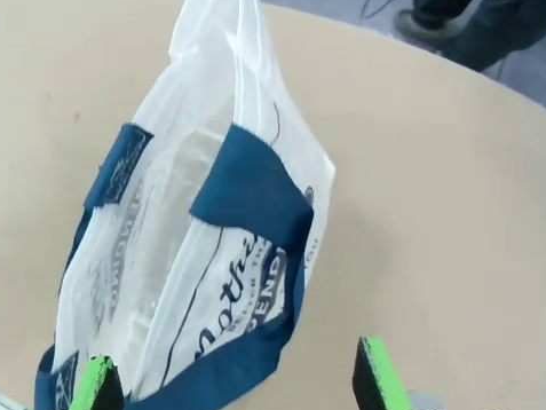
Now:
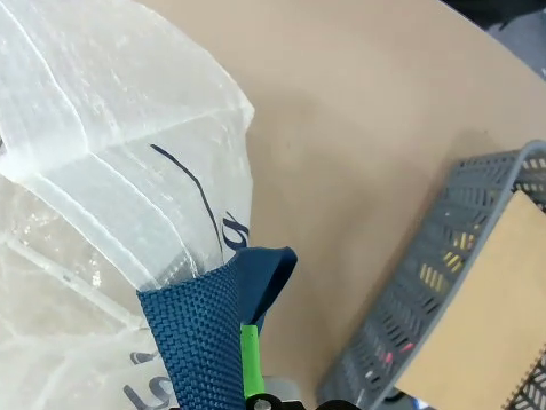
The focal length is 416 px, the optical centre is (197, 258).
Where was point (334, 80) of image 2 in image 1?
[373, 158]
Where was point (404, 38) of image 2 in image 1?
[423, 109]
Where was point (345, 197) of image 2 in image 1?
[395, 255]
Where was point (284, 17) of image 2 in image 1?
[323, 110]
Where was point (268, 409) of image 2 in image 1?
on the gripper
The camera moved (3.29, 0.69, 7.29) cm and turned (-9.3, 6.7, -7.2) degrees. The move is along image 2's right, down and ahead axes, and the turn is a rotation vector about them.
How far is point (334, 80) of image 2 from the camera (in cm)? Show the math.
In image 1: (373, 158)
Lens distortion: too large to triangulate
Depth by eye ≈ 32.9 cm
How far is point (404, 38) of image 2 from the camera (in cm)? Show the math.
In image 1: (423, 109)
Lens distortion: too large to triangulate
Depth by eye ≈ 31.1 cm
